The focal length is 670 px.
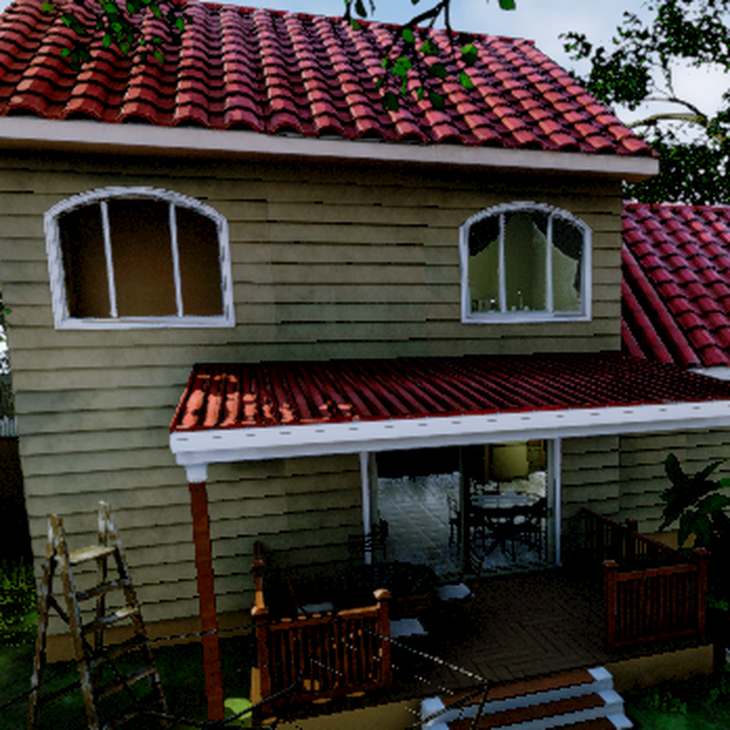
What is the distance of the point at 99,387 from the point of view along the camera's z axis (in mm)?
8639

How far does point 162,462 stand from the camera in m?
8.76

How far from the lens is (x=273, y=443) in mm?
5801

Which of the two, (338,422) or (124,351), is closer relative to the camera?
(338,422)

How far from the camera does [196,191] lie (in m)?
8.79

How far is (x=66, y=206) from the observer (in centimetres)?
856

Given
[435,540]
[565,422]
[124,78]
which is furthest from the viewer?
[435,540]

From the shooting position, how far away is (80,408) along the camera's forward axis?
8.61 meters

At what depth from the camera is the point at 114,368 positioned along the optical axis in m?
8.68

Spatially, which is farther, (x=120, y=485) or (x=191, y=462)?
(x=120, y=485)

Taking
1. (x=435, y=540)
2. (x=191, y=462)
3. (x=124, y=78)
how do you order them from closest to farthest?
(x=191, y=462) → (x=124, y=78) → (x=435, y=540)

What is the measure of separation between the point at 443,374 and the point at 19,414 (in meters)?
5.01

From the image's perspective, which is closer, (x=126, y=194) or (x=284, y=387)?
(x=284, y=387)

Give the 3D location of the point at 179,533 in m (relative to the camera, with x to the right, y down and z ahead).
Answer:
(-2.32, 2.20, 8.81)

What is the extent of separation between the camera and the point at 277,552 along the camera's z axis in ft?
29.6

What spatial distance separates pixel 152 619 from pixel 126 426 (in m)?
2.50

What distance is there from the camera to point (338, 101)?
31.2ft

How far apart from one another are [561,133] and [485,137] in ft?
4.10

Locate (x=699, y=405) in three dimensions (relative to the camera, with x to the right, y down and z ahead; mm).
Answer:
(3438, 421, 6469)

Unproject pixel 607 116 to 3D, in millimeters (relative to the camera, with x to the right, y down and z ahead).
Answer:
(3668, -3672, 10083)

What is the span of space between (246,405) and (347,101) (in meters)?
4.87

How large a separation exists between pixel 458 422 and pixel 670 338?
6652 millimetres

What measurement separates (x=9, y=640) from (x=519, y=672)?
695 centimetres
